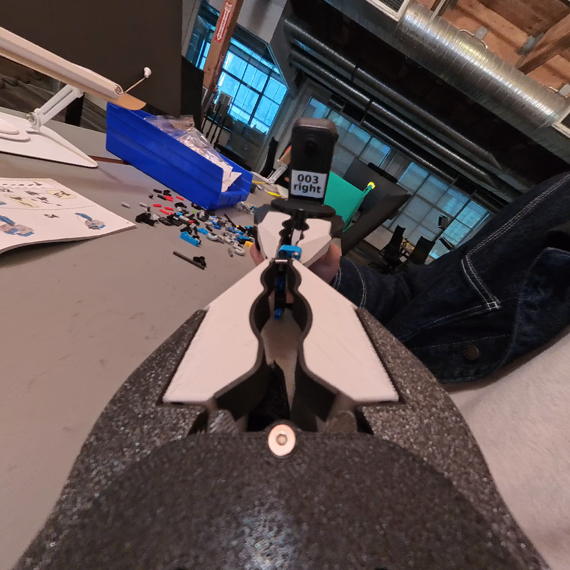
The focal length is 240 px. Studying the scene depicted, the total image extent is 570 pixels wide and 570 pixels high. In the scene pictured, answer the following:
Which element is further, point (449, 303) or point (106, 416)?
point (449, 303)

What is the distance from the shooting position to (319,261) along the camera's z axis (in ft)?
0.915

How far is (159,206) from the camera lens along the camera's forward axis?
17.23 inches

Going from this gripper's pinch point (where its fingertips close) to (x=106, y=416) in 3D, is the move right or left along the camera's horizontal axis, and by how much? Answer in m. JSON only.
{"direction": "left", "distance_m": 0.045}

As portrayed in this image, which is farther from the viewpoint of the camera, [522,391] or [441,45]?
[441,45]

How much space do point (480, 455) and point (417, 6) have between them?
4.079 meters

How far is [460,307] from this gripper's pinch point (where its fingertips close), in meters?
0.276

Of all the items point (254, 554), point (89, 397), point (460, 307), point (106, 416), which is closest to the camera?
point (254, 554)

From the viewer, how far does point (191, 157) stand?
0.502m

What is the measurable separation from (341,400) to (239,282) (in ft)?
0.218

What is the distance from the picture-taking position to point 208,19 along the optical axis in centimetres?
443.3

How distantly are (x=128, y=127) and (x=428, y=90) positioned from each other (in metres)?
5.220

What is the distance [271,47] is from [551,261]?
20.352 feet

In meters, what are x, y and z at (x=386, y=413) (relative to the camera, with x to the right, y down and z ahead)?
(0.026, 0.032, 0.061)

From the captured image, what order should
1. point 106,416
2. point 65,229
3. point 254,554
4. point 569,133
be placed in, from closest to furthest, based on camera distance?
point 254,554 → point 106,416 → point 65,229 → point 569,133

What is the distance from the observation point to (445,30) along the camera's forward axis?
2.530 metres

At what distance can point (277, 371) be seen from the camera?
25.0 centimetres

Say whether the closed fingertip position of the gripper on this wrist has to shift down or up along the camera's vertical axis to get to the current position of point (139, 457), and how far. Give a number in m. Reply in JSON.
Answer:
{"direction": "down", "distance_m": 0.052}

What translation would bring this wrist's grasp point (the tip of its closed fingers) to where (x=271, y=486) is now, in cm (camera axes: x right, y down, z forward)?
(-0.3, 5.2, -10.8)

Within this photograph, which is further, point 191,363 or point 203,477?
point 191,363

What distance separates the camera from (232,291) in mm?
105

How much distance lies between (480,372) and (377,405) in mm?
283

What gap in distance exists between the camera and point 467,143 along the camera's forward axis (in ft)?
13.796

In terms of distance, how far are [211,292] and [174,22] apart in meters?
0.524

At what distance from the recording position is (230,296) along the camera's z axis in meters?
0.102

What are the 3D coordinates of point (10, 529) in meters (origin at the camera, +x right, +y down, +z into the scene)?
(-0.117, 0.105, 0.102)

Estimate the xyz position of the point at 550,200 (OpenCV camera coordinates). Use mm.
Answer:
(304, -97, 273)
